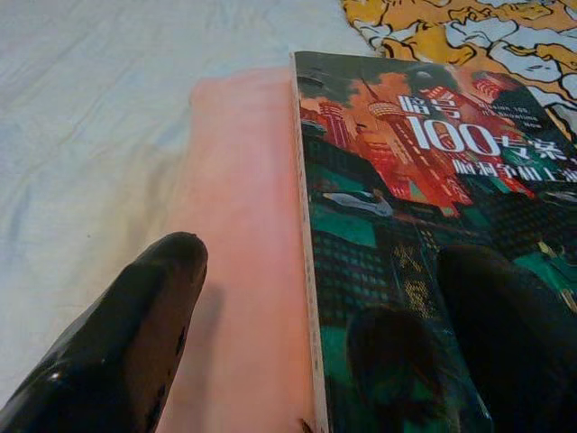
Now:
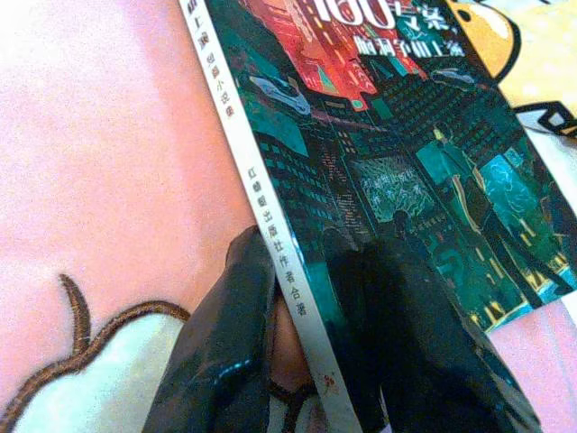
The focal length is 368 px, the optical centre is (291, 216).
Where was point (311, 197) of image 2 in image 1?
moved
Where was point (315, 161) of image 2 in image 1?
moved
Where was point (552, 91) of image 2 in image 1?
out of view
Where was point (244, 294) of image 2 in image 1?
on the gripper
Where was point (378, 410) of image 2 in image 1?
out of view
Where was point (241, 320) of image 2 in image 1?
on the gripper
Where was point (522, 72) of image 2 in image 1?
out of view
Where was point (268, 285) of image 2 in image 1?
on the gripper
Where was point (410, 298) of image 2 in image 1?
on the gripper
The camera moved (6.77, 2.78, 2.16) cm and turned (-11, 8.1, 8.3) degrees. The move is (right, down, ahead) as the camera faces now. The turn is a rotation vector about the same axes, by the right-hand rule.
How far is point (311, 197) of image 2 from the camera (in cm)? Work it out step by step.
Match in image 1: it moved, so can't triangulate
Depth ≈ 9.7 cm
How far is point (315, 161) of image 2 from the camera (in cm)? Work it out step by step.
Match in image 1: it moved, so can't triangulate
Depth ≈ 10.3 cm
